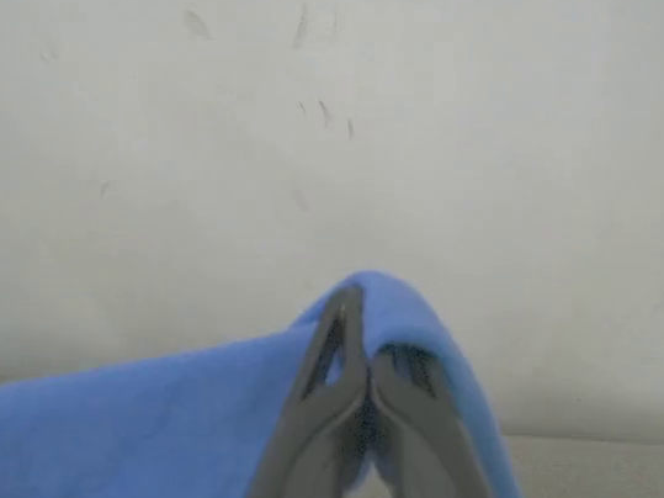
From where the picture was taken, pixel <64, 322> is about 56.3 centimetres away.
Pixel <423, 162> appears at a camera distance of 40.0 centimetres.
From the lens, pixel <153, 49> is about 36.4 centimetres away.
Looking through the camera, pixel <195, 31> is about 35.3 centimetres away.
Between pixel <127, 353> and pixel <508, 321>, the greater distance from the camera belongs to pixel <127, 353>.
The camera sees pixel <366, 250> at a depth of 46.2 centimetres.
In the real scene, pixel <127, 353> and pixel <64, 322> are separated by 6.2 centimetres, point to point.
